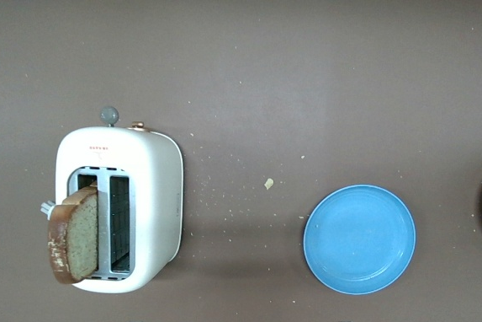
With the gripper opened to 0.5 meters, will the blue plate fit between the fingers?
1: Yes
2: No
1
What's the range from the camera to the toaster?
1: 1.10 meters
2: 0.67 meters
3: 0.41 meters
3
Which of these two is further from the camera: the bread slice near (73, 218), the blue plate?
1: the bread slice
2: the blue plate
2
